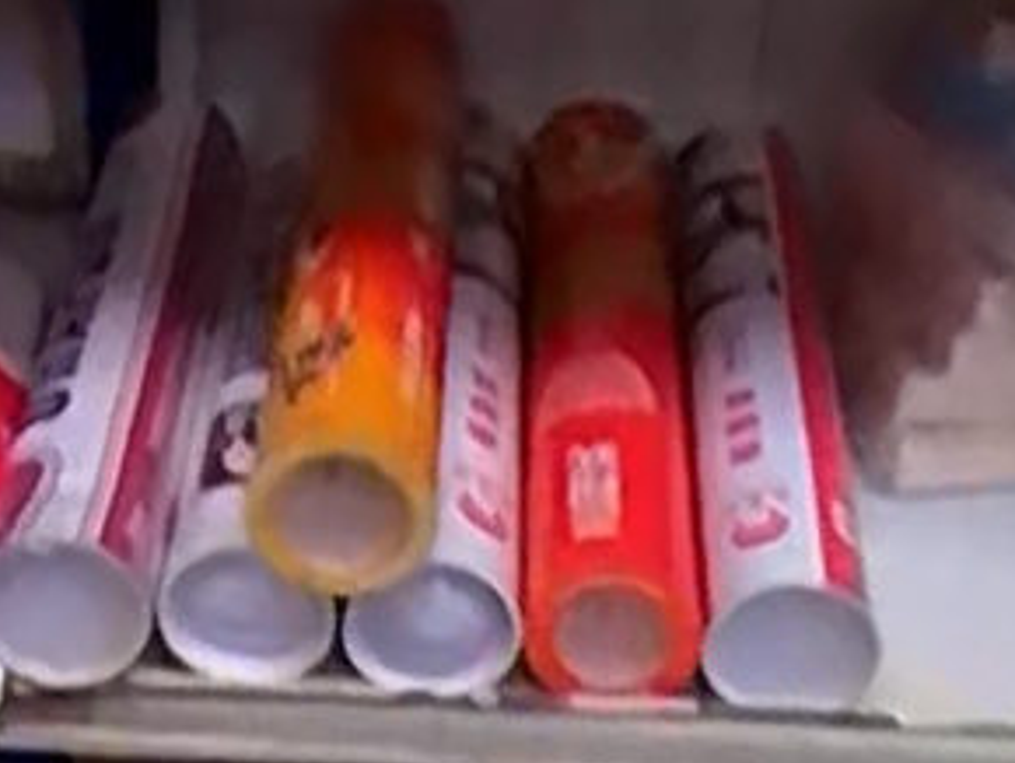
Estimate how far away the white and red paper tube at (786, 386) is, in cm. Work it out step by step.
Endpoints: (764, 132), (793, 712)
Real size ≈ 23.0 cm
Size in the image = sqrt((793 - 764)^2 + (712 - 132)^2) = 581 px
Focal length ≈ 2500 px
Depth = focal length * real size / size in the image = 2500 * 23.0 / 581 = 99.0 cm
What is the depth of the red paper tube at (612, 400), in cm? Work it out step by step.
Endpoints: (612, 100), (612, 699)
Real size ≈ 24.4 cm
Size in the image = 699 - 100 = 599 px
Depth = focal length * real size / size in the image = 2500 * 24.4 / 599 = 101.8 cm
